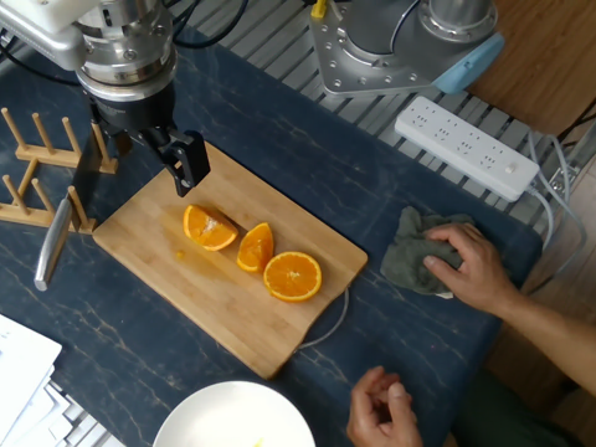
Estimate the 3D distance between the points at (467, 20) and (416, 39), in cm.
9.7
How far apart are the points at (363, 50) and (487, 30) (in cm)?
22.6
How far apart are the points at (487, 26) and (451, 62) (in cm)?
6.8
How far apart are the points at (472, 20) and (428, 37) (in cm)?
6.8
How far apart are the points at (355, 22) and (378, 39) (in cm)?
5.1
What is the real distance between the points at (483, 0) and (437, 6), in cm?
6.3
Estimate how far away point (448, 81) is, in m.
0.877
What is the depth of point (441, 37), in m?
0.834
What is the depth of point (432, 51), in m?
0.864
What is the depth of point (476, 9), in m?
0.783
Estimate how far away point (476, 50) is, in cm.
84.5
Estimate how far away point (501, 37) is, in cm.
85.4
